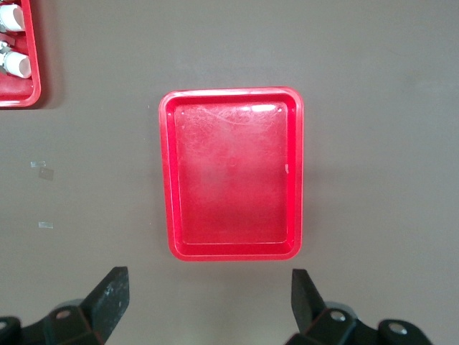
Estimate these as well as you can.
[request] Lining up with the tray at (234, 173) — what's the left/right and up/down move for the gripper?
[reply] The alignment correction needed for the tray in the gripper's frame is 20 millimetres right and 14 millimetres up.
